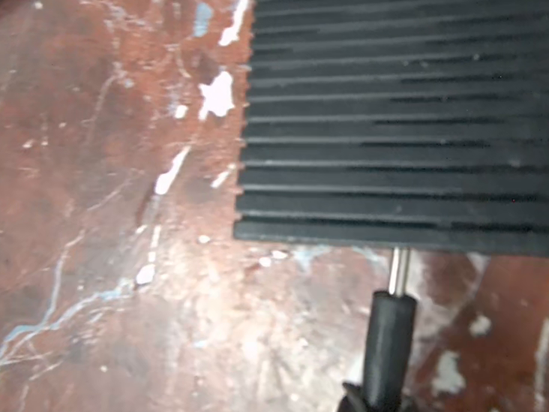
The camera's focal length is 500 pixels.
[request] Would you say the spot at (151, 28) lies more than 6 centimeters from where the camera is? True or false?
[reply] True
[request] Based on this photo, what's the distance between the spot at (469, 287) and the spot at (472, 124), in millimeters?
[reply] 43 millimeters
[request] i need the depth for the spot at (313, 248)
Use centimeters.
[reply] 12.2 centimeters
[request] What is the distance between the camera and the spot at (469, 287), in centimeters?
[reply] 10.6 centimeters
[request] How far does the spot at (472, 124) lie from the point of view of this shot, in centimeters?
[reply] 7.5 centimeters
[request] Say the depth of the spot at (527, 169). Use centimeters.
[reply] 7.2 centimeters
